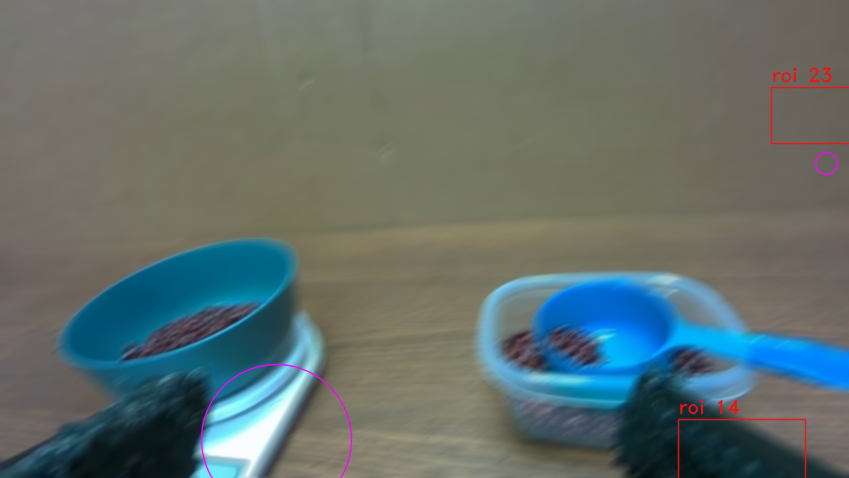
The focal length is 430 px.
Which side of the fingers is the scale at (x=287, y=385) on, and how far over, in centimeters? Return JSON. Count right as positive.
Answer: {"right_cm": -11}
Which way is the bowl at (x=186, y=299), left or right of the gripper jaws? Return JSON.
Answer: {"answer": "left"}
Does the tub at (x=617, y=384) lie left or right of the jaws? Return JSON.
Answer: {"answer": "right"}
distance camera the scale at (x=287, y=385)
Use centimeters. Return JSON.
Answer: {"answer_cm": 34}
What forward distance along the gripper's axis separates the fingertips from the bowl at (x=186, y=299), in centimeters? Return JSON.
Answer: {"answer_cm": 27}
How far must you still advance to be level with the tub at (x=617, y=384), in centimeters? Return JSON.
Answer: {"answer_cm": 11}
